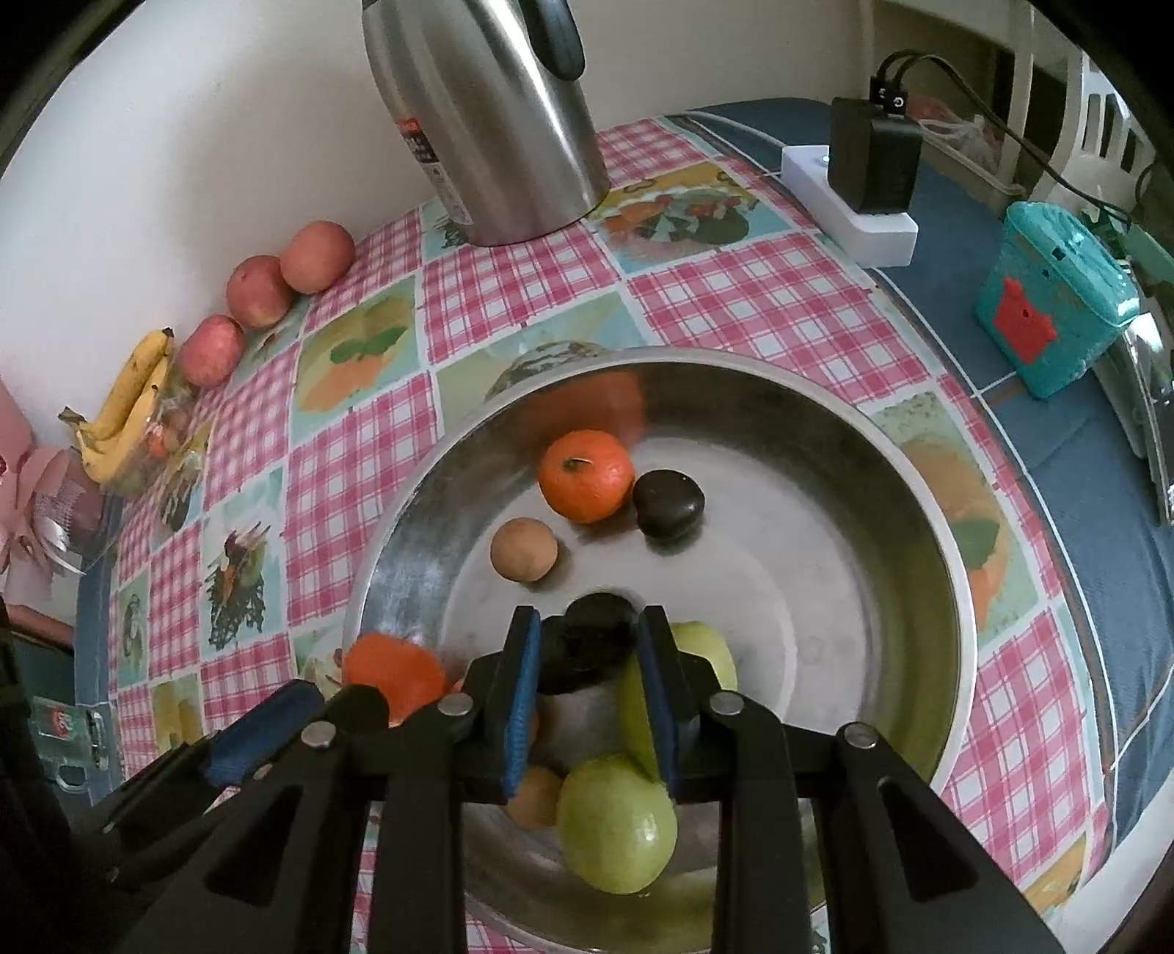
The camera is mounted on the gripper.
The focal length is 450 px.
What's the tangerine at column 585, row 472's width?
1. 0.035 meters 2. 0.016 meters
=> 1.
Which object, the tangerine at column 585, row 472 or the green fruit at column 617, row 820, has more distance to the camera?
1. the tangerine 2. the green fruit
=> 1.
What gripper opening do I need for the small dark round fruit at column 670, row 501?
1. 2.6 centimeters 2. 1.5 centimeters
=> 1.
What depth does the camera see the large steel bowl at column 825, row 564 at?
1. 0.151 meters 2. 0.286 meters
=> 1.
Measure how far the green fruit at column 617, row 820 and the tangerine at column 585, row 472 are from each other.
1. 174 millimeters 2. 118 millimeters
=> 2.
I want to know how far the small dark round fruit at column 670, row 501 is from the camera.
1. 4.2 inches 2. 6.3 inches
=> 2.
